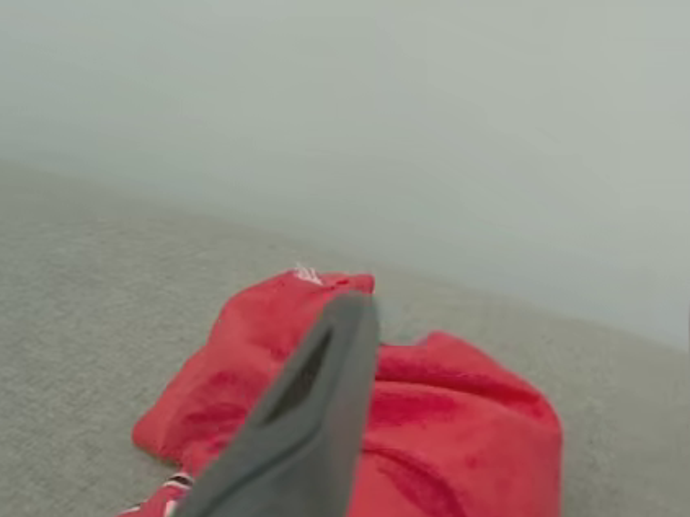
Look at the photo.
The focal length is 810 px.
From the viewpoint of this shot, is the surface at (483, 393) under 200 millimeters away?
No.
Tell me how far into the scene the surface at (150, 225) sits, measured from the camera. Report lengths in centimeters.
50.5 centimeters.
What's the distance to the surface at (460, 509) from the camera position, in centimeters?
20.4 centimeters.
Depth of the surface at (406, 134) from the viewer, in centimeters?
59.0 centimeters.
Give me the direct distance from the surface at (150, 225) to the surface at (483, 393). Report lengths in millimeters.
306 millimeters.
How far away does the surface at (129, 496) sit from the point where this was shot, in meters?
0.293 meters.
